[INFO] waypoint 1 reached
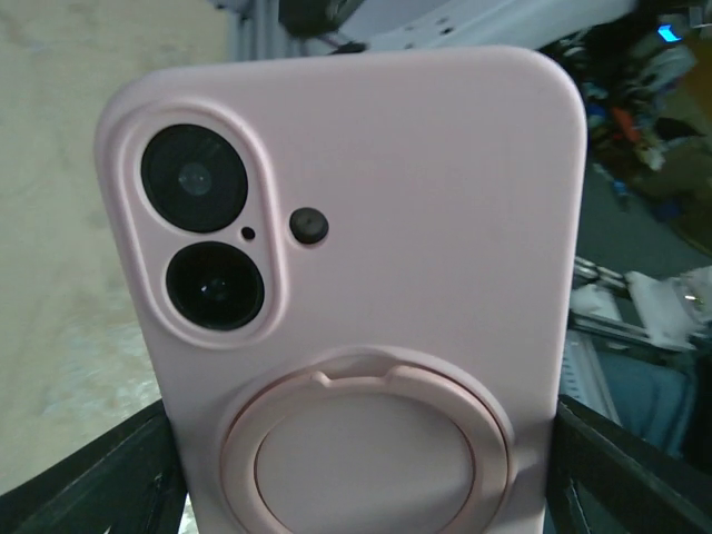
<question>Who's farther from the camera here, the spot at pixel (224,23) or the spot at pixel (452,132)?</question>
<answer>The spot at pixel (224,23).</answer>
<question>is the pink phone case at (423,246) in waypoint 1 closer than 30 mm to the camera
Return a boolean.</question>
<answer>False</answer>
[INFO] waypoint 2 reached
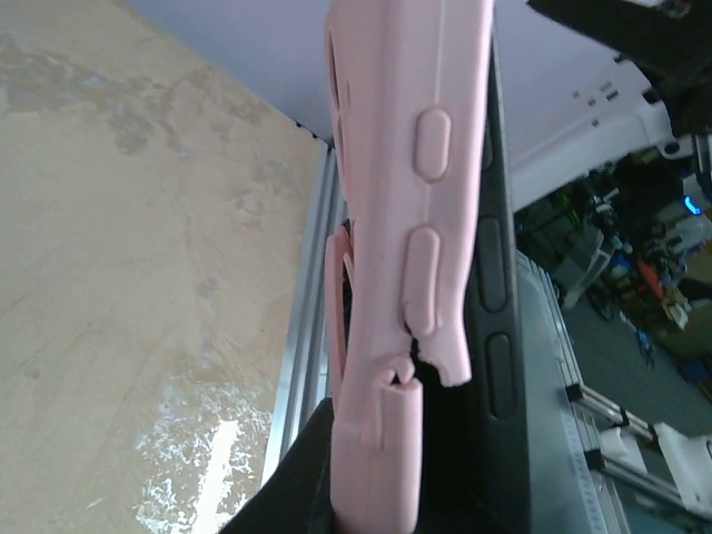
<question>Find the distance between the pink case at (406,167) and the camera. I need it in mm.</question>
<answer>Approx. 45 mm.</answer>
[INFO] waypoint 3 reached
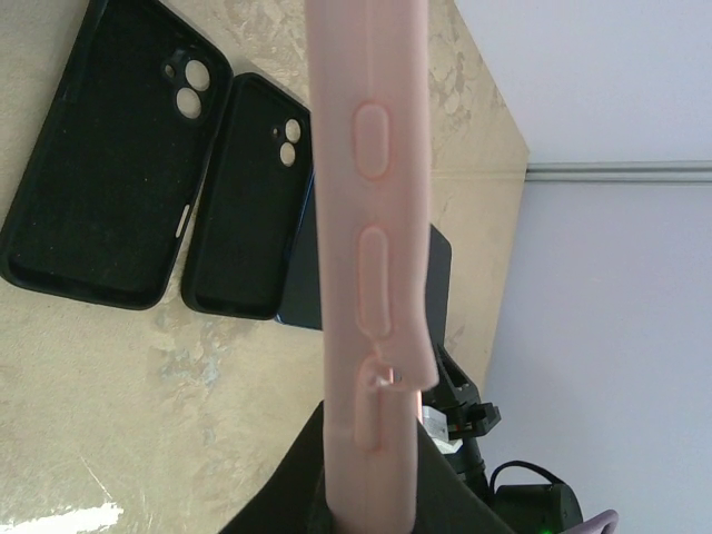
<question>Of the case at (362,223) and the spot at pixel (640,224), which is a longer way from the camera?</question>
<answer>The spot at pixel (640,224).</answer>
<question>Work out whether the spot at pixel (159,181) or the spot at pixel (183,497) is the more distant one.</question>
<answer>The spot at pixel (183,497).</answer>
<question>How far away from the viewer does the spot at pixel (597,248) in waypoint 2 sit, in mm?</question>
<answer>Approx. 1732 mm.</answer>
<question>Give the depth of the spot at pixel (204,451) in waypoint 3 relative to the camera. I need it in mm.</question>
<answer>Approx. 281 mm.</answer>
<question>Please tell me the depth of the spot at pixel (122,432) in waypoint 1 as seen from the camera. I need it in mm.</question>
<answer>Approx. 72 mm.</answer>
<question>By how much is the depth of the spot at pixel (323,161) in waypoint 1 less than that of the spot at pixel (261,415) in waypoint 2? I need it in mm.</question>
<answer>299 mm.</answer>
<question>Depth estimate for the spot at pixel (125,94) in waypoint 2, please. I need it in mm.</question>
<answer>Approx. 441 mm.</answer>
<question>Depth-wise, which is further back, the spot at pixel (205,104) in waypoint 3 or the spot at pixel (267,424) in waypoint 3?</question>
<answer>The spot at pixel (267,424) in waypoint 3.</answer>
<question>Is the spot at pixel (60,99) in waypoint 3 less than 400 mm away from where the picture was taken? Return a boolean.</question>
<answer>True</answer>
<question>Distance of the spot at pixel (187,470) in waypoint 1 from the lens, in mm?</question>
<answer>Approx. 63 mm.</answer>
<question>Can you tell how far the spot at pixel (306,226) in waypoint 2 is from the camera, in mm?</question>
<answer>Approx. 524 mm.</answer>
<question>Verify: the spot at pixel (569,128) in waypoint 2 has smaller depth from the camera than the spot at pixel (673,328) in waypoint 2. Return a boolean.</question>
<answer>True</answer>
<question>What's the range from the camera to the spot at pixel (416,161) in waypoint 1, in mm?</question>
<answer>Approx. 62 mm.</answer>
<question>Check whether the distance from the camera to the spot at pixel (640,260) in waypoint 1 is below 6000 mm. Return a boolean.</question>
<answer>True</answer>
